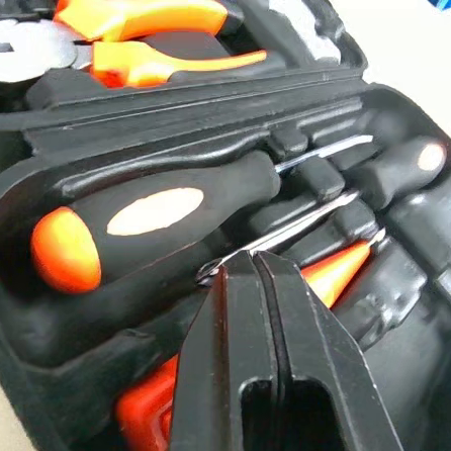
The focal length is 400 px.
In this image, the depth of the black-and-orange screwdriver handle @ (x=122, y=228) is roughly 102 millimeters.
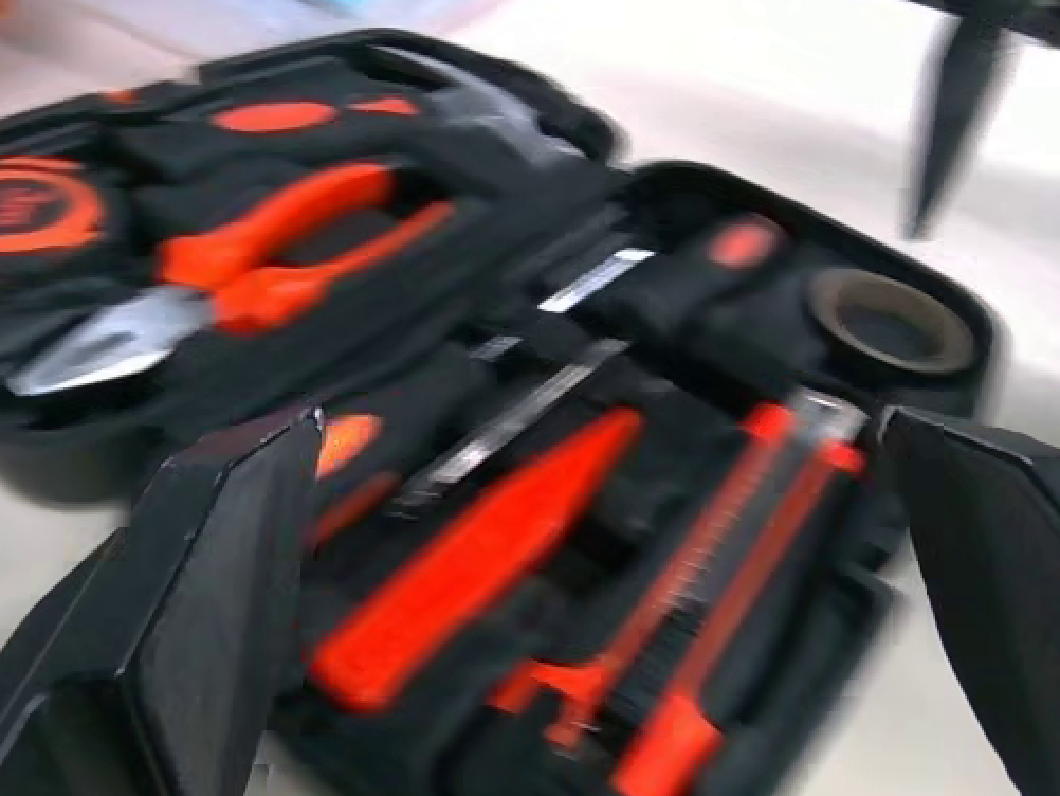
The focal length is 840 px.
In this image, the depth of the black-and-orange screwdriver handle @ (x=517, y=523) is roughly 183 millimeters.
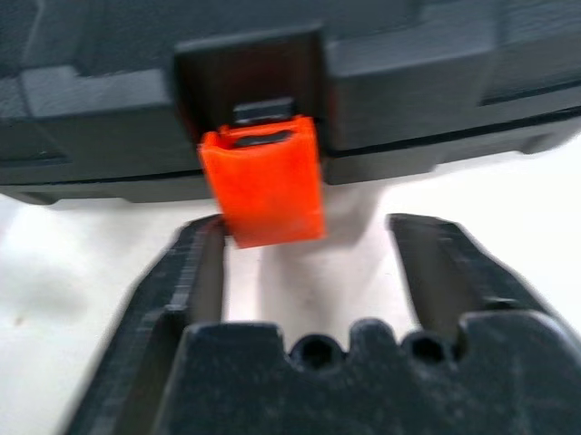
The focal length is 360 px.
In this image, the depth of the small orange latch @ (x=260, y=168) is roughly 86 millimeters.
